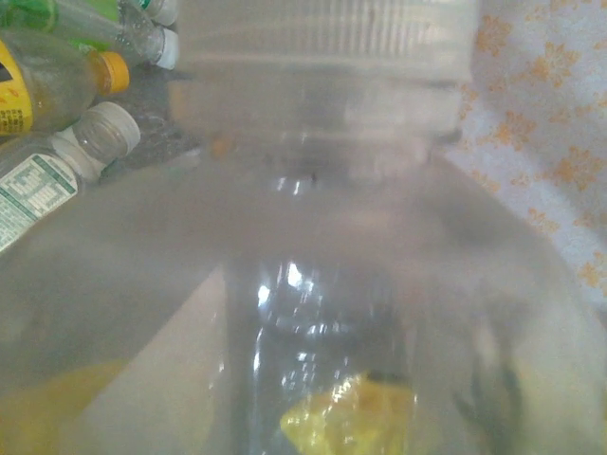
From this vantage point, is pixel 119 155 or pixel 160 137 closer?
pixel 119 155

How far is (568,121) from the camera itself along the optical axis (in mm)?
483

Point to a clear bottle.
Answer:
(313, 238)

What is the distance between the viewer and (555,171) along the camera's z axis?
49.8 cm

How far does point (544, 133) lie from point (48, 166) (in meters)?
0.567

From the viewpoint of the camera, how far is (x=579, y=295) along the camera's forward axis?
49.5 centimetres

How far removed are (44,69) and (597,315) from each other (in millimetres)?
646

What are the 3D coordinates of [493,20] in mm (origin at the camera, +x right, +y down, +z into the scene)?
(277, -296, 525)

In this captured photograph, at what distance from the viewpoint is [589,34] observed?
46.1 centimetres

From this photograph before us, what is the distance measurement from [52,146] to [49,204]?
39 millimetres

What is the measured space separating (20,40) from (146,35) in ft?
0.327

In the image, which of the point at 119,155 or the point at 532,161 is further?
the point at 532,161

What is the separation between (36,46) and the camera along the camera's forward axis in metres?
0.234

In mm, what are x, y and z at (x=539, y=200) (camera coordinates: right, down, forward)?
(334, -39, 514)

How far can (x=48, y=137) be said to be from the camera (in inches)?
9.36

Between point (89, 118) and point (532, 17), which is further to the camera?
point (532, 17)

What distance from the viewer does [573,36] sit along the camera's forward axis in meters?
0.471

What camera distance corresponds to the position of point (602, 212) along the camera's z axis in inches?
18.53
